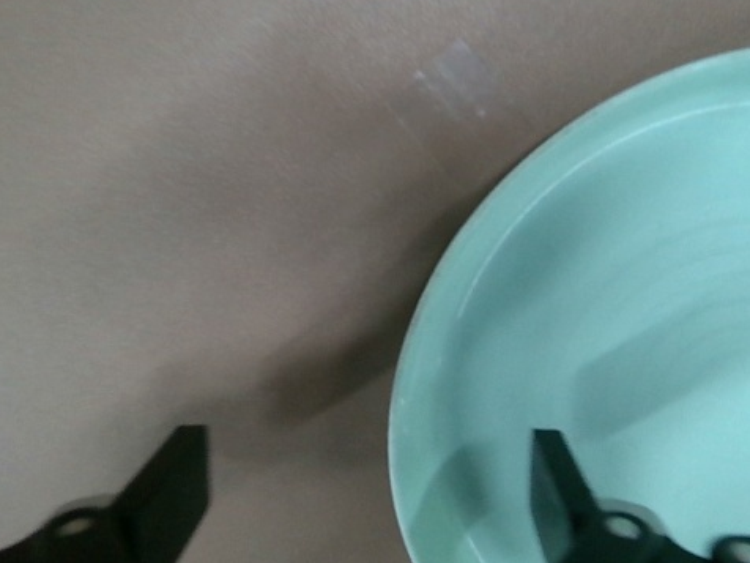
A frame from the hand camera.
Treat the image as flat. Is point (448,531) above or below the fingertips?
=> below
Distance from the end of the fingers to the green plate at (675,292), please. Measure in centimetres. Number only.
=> 8.9
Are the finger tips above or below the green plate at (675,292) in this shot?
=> below
